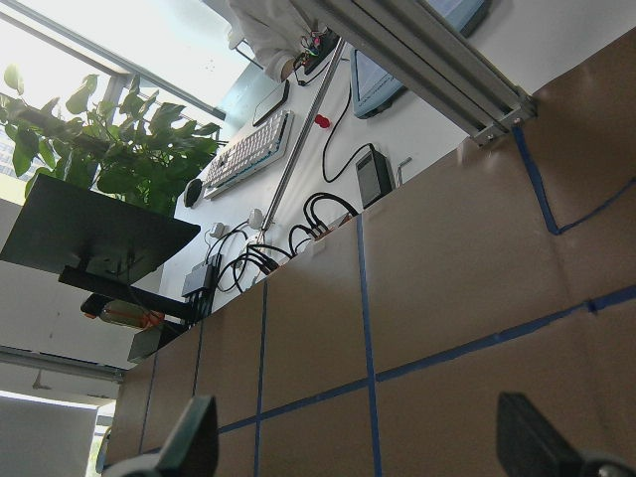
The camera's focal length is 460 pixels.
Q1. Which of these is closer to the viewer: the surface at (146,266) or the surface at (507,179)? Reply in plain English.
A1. That's the surface at (507,179).

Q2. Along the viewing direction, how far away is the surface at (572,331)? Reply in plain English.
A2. Roughly 37.8 cm.

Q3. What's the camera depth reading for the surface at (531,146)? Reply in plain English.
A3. The depth is 46.8 cm.

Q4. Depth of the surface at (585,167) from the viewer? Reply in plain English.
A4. Around 41.6 cm.

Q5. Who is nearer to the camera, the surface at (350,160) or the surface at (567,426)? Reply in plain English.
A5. The surface at (567,426) is closer to the camera.

